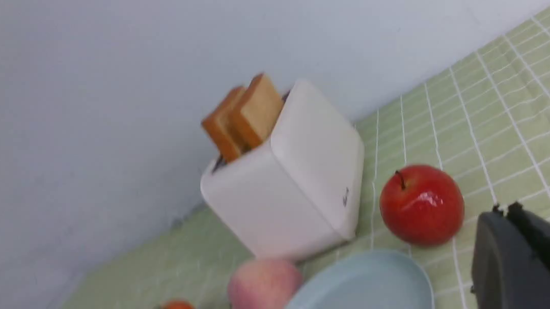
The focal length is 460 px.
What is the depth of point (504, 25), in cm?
75.1
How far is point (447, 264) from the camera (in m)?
0.425
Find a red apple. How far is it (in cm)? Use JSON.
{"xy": [422, 201], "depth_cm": 42.0}
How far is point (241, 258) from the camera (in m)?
0.702
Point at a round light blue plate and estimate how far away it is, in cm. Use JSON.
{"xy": [377, 280], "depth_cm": 46.3}
